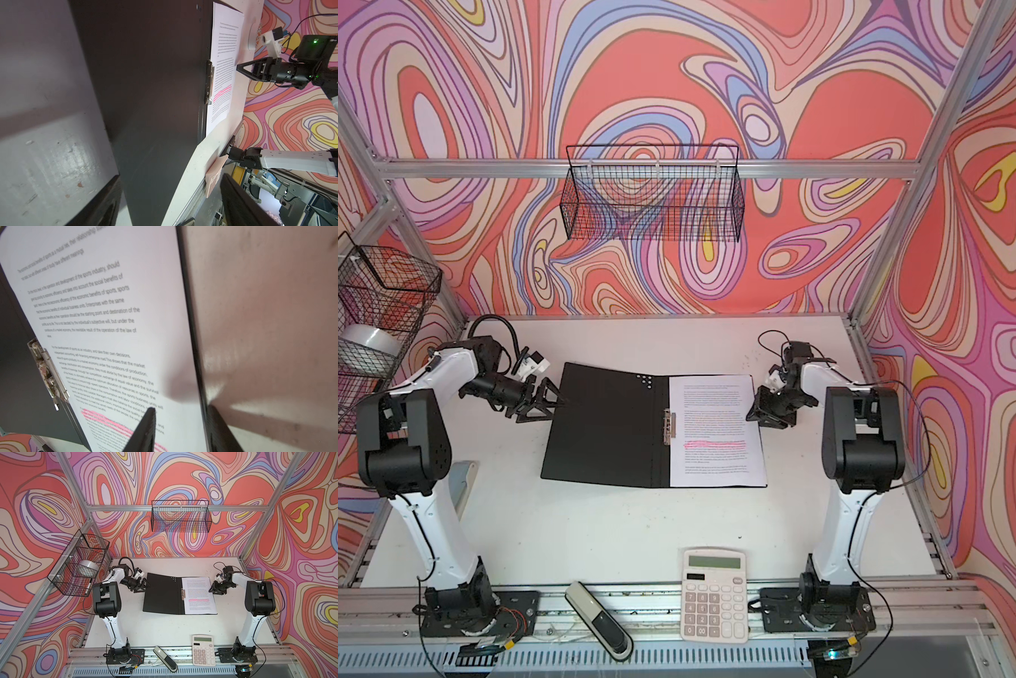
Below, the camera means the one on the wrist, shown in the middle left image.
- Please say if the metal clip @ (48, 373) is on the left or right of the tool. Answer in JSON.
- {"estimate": "left"}
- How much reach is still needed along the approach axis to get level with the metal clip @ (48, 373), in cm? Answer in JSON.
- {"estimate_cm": 9.2}
